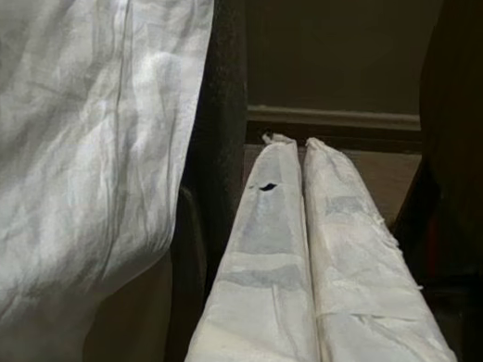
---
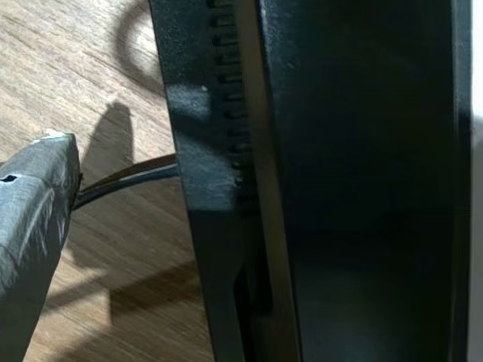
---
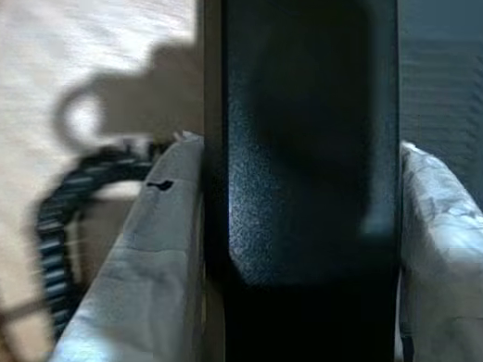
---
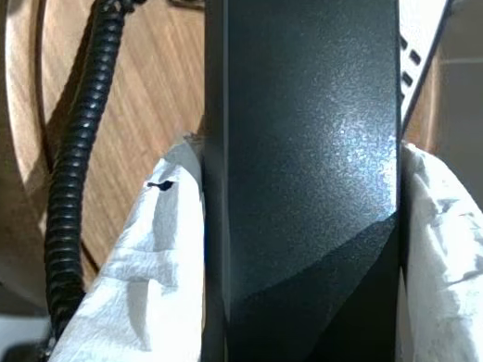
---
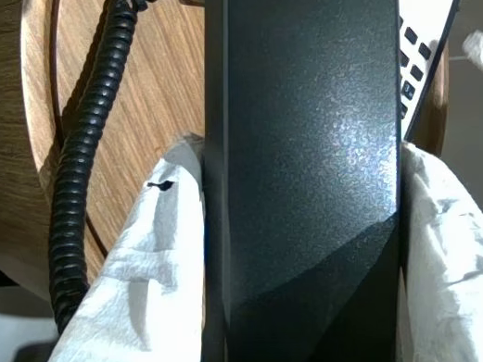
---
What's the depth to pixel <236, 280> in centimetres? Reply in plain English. Maybe 9.3 cm.
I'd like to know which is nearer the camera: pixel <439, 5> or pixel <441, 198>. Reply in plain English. Pretty sure it's pixel <441, 198>.
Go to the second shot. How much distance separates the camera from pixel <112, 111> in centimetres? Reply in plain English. Somewhere near 19.3 cm.
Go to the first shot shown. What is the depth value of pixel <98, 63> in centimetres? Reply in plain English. I'd say 24.2 cm.
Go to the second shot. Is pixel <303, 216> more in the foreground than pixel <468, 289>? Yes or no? yes
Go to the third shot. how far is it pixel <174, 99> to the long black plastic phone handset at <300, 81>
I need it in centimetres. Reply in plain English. Around 16.0 cm, point to point.
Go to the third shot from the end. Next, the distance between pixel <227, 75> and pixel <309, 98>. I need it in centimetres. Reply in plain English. Just about 1.3 cm.
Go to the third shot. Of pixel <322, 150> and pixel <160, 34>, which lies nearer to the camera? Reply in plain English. Pixel <322, 150> is nearer.
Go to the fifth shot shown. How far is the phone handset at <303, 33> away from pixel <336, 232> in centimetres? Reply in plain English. roughly 3.1 cm
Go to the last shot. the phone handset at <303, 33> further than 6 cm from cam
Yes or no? yes
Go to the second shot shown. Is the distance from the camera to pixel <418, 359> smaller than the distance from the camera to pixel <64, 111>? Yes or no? yes
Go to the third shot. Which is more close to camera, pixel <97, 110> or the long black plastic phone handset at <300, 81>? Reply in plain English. That would be the long black plastic phone handset at <300, 81>.
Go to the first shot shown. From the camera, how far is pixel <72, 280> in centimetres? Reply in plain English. Approximately 21.2 cm.
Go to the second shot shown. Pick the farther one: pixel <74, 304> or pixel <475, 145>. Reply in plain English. Pixel <74, 304>.
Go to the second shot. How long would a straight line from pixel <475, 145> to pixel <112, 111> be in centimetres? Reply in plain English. Close to 10.7 cm.
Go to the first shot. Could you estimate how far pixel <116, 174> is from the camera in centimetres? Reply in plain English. Close to 23.4 cm.
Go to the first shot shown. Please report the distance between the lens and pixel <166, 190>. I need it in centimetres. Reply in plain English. I'd say 25.9 cm.
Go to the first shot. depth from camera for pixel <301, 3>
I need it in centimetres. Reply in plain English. About 70.5 cm from the camera.
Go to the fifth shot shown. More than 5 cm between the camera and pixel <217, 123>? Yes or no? yes
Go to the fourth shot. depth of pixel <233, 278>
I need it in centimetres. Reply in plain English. Roughly 9.3 cm.
